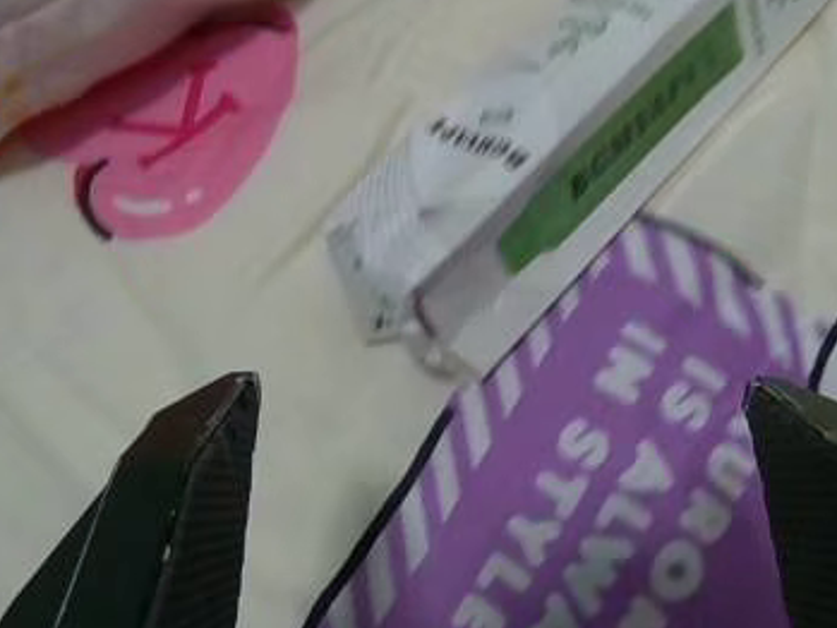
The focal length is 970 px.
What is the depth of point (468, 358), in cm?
18.8
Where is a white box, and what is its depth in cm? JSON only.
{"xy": [485, 212], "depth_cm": 17.9}
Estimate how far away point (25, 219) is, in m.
0.218
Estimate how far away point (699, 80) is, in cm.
20.6
